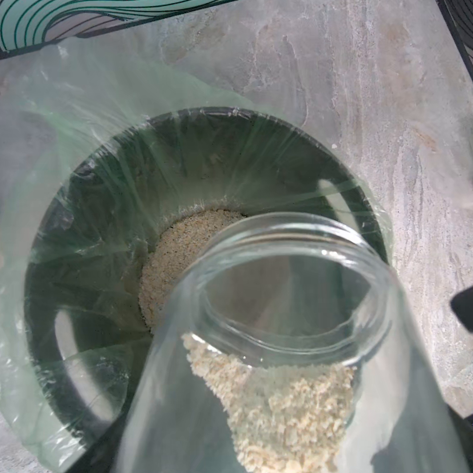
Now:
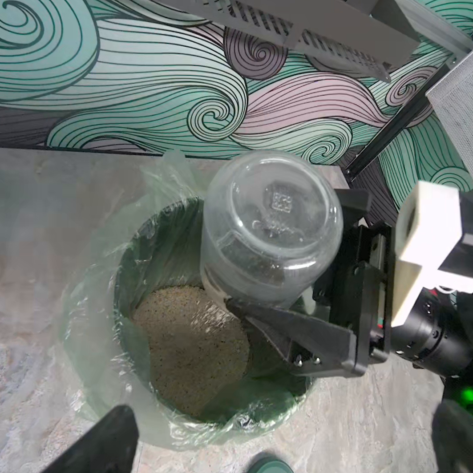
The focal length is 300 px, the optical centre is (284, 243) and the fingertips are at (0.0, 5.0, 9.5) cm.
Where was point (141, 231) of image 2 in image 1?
[47, 221]
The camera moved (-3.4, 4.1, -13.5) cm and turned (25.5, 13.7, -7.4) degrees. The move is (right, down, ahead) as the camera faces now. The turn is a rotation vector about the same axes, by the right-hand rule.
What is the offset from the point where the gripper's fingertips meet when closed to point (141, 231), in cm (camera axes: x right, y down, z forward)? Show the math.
In image 1: (47, 221)
Lens distortion: small
With the camera's turn undone = (47, 221) rotated by (-25.5, -13.7, 7.4) degrees = (-122, 325)
Disparity in x = -122 - 141 = -263 px
Pixels from centre = -122 - 284 = -406 px
Depth = (focal length · move right - pixels from centre · move ahead) / disparity = (300 · (-3.4) - (-406) · (-13.5)) / (-263) = (-1020 - 5481) / (-263) = -6501 / (-263) = 24.7 cm
Right of the camera = (x - centre x) · depth / focal length = (141 - 284) · 24.7 / 300 = -11.8 cm
Down from the camera = (y - centre y) · depth / focal length = (231 - 243) · 24.7 / 300 = -1.0 cm
From the fingertips = (right, down, depth) - fingertips = (-11.8, -1.0, 24.7) - (0.0, 5.0, 9.5) = (-11.8, -6.0, 15.2) cm
Between the fingers? no
